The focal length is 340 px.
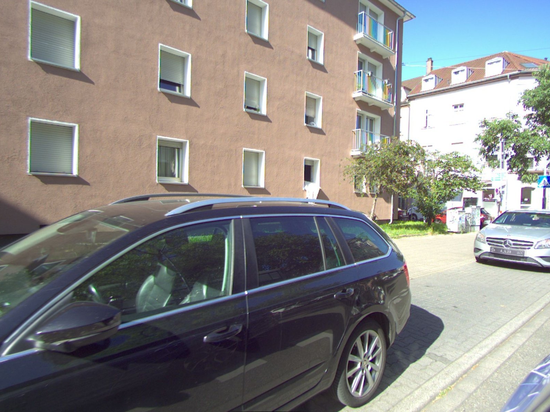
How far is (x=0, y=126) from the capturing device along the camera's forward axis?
793 cm

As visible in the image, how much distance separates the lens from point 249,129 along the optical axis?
1287cm

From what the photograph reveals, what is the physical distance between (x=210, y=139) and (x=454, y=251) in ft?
27.9

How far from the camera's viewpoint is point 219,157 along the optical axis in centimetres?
1201

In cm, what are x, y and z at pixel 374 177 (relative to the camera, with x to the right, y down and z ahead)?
(447, -124, 1539)

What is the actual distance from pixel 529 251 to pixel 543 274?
34.8 inches

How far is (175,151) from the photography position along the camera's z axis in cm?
1170

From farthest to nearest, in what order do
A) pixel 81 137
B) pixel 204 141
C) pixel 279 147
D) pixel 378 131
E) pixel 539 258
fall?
pixel 378 131, pixel 279 147, pixel 204 141, pixel 81 137, pixel 539 258

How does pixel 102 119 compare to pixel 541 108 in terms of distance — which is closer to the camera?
pixel 102 119

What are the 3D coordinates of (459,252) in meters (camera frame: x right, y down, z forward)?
(5.50, 1.34, 10.29)

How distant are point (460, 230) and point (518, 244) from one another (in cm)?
970

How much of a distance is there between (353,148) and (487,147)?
5.78m

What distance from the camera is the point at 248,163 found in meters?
13.3

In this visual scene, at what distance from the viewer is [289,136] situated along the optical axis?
46.7 feet

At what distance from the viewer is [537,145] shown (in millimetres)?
11342

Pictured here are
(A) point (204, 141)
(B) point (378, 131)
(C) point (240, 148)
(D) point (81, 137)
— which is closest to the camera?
(D) point (81, 137)

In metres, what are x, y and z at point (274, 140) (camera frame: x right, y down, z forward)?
(-0.02, -2.53, 13.68)

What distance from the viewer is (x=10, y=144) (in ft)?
26.5

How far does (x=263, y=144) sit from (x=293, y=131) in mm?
1812

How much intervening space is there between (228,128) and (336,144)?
6180mm

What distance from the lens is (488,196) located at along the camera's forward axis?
99.4 ft

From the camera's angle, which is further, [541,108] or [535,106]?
[535,106]

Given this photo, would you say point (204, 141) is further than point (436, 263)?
Yes
